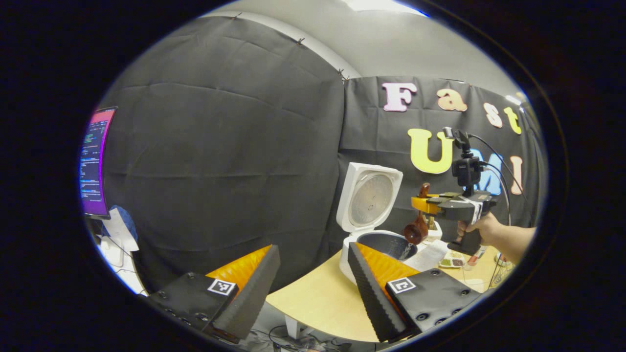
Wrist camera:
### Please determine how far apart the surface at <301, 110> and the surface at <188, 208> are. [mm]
868

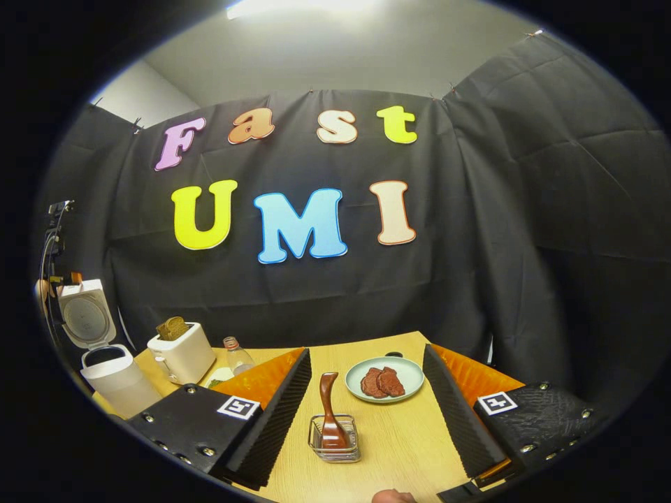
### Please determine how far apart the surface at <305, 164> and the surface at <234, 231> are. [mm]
432

